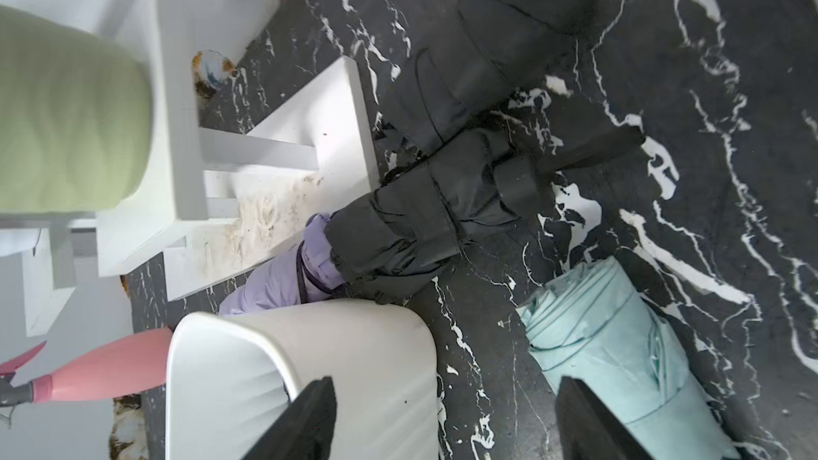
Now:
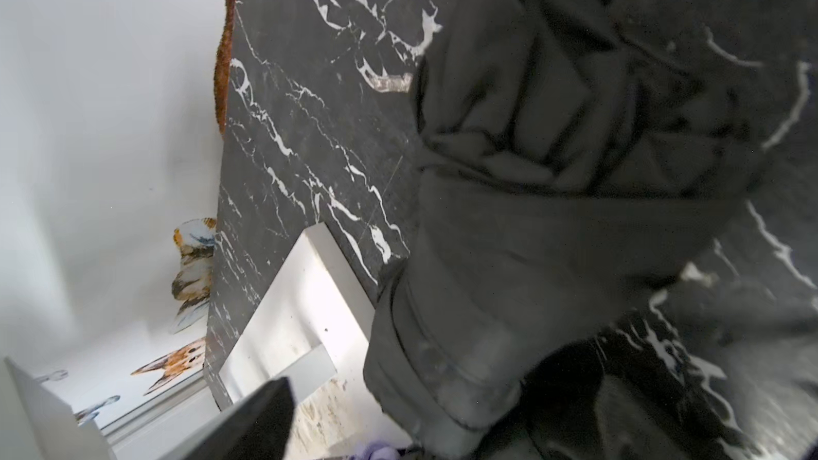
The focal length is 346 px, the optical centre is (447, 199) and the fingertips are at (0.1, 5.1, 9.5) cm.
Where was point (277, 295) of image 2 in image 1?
[287, 110]
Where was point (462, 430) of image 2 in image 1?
[435, 134]
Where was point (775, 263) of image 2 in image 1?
[595, 86]
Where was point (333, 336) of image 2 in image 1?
[327, 140]
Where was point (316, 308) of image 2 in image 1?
[323, 117]
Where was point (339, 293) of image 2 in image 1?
[352, 103]
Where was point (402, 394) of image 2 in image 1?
[405, 104]
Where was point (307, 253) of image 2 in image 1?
[337, 72]
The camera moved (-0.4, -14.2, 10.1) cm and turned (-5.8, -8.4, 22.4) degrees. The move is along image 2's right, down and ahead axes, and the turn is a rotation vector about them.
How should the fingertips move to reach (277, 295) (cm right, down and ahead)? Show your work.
Same point in image 1: (287, 110)
Lens distortion: small, but non-square pixels can throw off triangulation
Depth ~ 29.1 cm
Right of the camera ~ -14.2 cm
Down from the camera ~ 7.5 cm
From the fingertips = (right, down, depth) - fingertips = (-14.2, 7.5, 29.1) - (0.1, 5.1, 9.5) = (-14.3, 2.4, 19.6) cm
Between the fingers? no
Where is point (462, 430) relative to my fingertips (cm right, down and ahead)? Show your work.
Same point in image 1: (435, 134)
Lens distortion: small
With the camera's turn undone = (435, 134) rotated by (5.8, 8.4, -22.4) degrees = (454, 98)
Shift in y = 98 - 430 = -332 px
Pixels from centre = 98 - 199 = -101 px
Depth = (focal length * move down - pixels from centre * move ahead) / shift = (346 * (-14.2) - (-101) * 10.1) / (-332) = (-4913.2 - (-1020.1)) / (-332) = -3893.1 / (-332) = 11.7 cm
Right of the camera ~ 0.5 cm
Down from the camera ~ 7.3 cm
From the fingertips = (right, down, depth) - fingertips = (0.5, 7.3, 11.7) - (0.1, 5.1, 9.5) = (0.4, 2.2, 2.2) cm
Between the fingers? no
